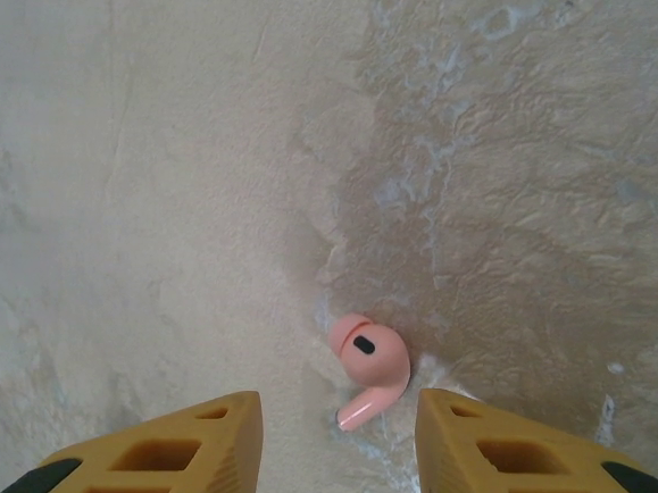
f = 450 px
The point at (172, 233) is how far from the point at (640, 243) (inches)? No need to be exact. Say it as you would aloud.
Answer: Six inches
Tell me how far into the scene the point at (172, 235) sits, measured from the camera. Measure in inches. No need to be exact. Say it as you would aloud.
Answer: Six inches
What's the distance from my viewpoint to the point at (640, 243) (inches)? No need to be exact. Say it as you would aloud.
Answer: Three inches
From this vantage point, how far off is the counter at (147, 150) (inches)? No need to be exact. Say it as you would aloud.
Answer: Seven inches
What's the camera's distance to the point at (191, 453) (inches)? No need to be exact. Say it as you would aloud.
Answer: Three inches
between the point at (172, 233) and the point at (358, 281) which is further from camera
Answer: The point at (172, 233)
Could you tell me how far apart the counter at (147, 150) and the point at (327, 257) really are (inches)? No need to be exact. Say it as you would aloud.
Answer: Four inches
